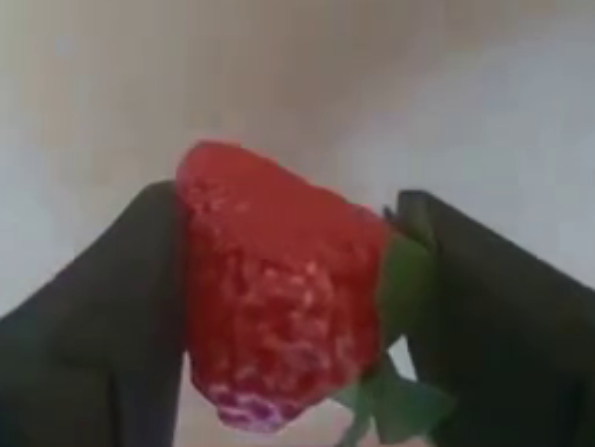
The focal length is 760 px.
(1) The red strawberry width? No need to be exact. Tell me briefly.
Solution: The red strawberry: about 2 cm.
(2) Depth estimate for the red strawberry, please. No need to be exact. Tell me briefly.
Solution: It's roughly 9 cm from the lens.
